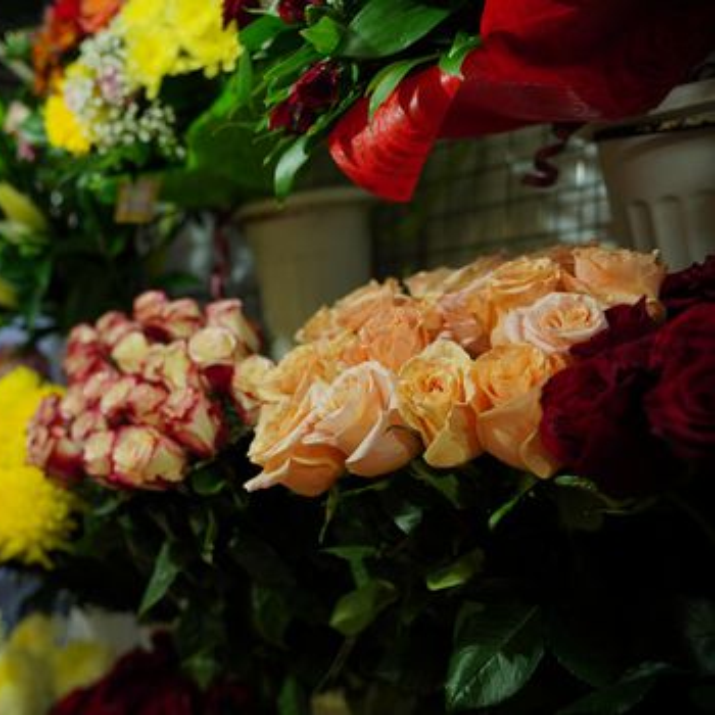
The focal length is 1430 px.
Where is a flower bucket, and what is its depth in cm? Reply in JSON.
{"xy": [307, 254], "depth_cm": 186.8}
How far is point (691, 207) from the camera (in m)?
1.428
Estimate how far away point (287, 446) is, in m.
1.286
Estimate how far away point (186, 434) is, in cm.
149.3
